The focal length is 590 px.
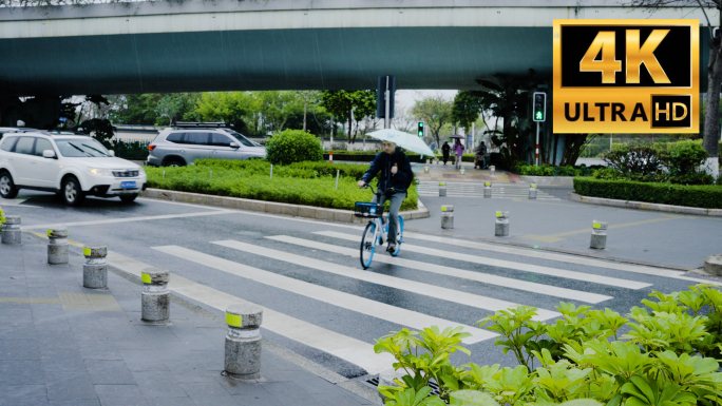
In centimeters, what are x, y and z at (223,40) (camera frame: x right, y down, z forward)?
(-658, -776, 2828)

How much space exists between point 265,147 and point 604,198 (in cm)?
1154

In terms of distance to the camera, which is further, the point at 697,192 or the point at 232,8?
the point at 232,8

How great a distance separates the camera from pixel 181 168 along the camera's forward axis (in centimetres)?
1909

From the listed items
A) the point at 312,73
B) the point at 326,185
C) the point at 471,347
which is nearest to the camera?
the point at 471,347

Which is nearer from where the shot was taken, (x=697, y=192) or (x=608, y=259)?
(x=608, y=259)

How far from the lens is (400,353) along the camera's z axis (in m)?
2.14

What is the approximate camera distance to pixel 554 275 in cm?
823

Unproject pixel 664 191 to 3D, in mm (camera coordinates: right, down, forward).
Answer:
(8601, -329, 16781)

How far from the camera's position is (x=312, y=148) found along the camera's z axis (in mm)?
21469

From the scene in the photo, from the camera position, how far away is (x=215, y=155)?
22.1 meters

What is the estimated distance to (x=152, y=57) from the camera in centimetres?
3256

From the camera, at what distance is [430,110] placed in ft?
218

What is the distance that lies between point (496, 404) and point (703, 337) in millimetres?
1284

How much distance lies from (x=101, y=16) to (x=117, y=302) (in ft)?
80.4

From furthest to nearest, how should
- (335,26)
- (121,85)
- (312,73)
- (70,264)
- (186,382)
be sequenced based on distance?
(121,85), (312,73), (335,26), (70,264), (186,382)

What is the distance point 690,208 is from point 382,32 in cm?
1485

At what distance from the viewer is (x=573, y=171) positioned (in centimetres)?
2692

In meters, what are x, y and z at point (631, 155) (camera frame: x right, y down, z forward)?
(8.91, -1.56, 19.48)

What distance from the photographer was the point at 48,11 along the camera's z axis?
2708 centimetres

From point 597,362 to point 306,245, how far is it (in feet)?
28.3

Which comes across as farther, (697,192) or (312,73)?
(312,73)

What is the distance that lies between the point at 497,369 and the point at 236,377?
2.58m
